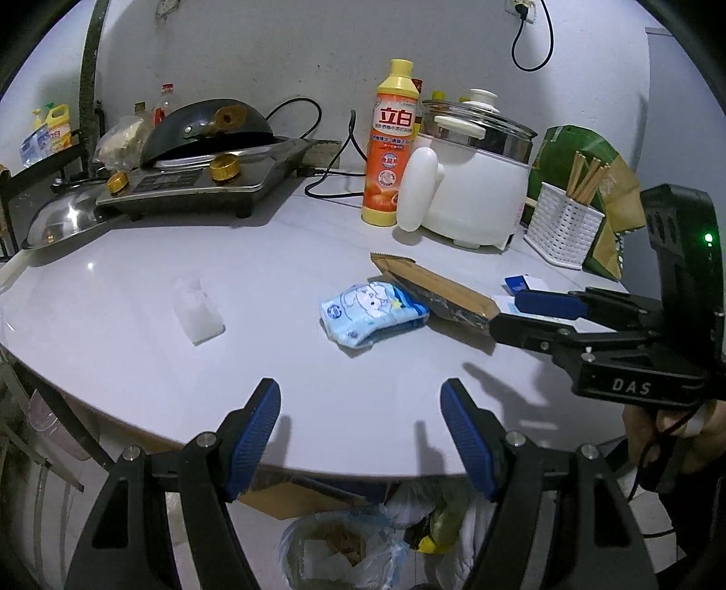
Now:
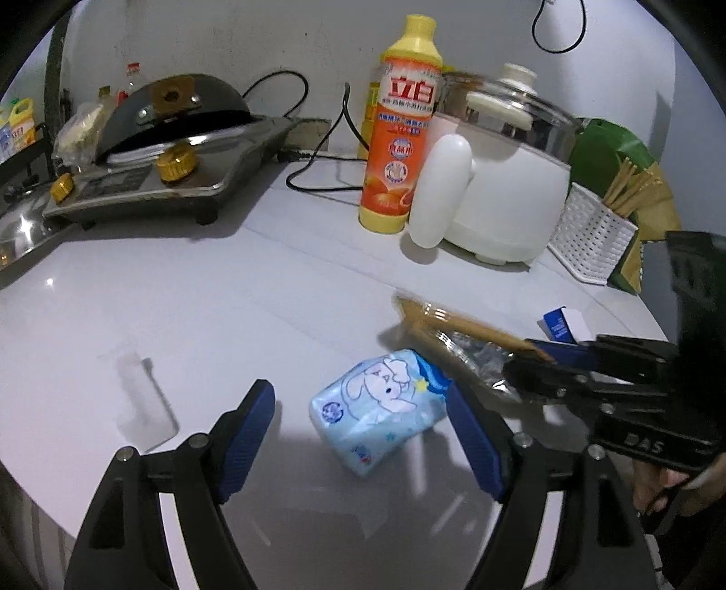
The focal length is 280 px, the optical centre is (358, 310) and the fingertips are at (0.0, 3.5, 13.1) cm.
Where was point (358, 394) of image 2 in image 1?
[352, 303]
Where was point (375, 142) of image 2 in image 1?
[371, 157]
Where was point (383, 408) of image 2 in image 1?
[368, 315]
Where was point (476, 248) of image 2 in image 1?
[452, 234]
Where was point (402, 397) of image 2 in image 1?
[382, 309]
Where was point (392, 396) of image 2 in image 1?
[375, 307]
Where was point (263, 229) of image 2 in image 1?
[289, 221]
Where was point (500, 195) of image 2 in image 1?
[465, 190]
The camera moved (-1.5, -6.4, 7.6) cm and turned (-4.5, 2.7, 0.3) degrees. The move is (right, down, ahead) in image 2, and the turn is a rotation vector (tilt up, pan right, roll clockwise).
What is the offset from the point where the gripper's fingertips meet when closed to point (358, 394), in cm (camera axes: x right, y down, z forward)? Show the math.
Same point in image 1: (352, 303)
Lens distortion: small
Corrected for the turn = (352, 303) rotated by (4.5, -2.7, -0.3) degrees = (339, 281)
Shift in y = 281 - 394 = -113 px
Pixels from centre = 281 - 310 = -29 px
Depth = (focal length · move down - pixels from centre · move ahead) / shift = (280 · (-6.4) - (-29) · 7.6) / (-113) = (-1792 - (-220.4)) / (-113) = -1571.6 / (-113) = 13.9 cm
Right of the camera = (x - centre x) · depth / focal length = (358 - 358) · 13.9 / 280 = 0.0 cm
Down from the camera = (y - centre y) · depth / focal length = (394 - 310) · 13.9 / 280 = 4.2 cm
From the fingertips = (right, down, depth) - fingertips = (0.0, 4.2, 13.9) - (0.0, 3.5, 13.1) = (0.0, 0.7, 0.8) cm
Is that point where the fingertips would close? maybe
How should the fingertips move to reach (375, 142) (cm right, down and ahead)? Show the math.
Same point in image 1: (371, 157)
Lens distortion: large, but it mostly cancels out here
Corrected for the turn = (371, 157) rotated by (4.5, -2.7, -0.3) degrees = (357, 127)
Shift in x = 357 - 375 = -18 px
Pixels from centre = 357 - 358 = -1 px
Depth = (focal length · move right - pixels from centre · move ahead) / shift = (280 · (-1.5) - (-1) · 7.6) / (-18) = (-420 - (-7.6)) / (-18) = -412.4 / (-18) = 22.9 cm
Right of the camera ≈ 1.6 cm
Down from the camera ≈ -15.8 cm
From the fingertips = (right, down, depth) - fingertips = (1.6, -15.8, 22.9) - (0.0, 3.5, 13.1) = (1.6, -19.3, 9.8) cm
Is that point where the fingertips would close? no
